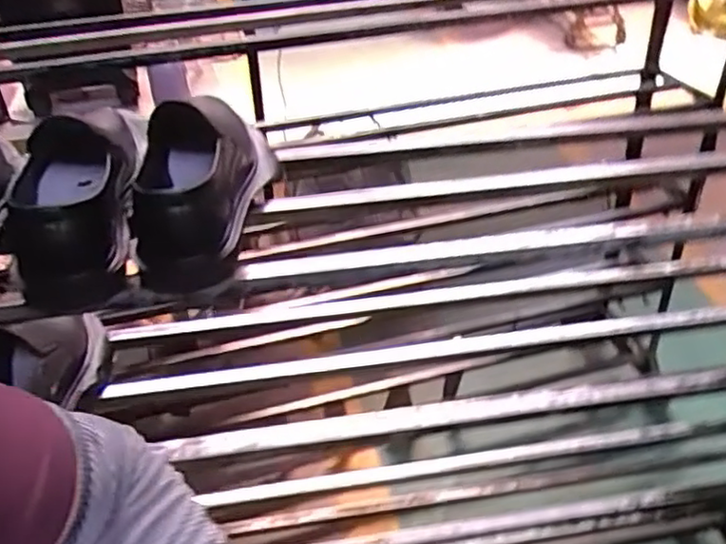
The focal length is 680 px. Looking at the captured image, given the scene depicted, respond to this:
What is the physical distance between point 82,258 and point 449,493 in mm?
857

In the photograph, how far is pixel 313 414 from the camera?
84.7 cm

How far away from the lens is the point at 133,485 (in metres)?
0.390

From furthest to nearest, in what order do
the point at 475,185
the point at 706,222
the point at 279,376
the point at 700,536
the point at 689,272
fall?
the point at 700,536
the point at 689,272
the point at 279,376
the point at 475,185
the point at 706,222

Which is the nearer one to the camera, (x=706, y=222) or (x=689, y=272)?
(x=706, y=222)

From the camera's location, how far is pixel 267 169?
2.428 feet

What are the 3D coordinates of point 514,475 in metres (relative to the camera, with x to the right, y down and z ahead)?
(0.262, 0.351, 1.183)

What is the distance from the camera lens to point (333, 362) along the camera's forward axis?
0.845 meters

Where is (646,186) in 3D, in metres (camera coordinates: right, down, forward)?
(0.315, -0.095, 0.761)

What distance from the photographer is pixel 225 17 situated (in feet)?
3.616

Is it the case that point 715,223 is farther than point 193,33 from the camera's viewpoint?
No

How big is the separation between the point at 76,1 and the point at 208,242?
43.16 inches

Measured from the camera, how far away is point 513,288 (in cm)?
96.4

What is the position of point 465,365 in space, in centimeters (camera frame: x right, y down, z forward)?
(13.3, 12.2, 89.4)

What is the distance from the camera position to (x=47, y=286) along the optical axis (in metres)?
0.561

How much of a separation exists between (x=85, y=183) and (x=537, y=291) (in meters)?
0.614

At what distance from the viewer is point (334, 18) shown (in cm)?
114.1

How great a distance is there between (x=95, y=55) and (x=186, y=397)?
1.892 ft

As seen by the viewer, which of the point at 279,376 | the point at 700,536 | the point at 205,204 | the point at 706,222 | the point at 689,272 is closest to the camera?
the point at 205,204

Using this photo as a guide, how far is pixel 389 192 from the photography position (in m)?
0.729

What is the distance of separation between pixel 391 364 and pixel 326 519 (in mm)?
446

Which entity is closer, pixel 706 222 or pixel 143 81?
pixel 706 222

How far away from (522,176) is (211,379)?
42.9 centimetres
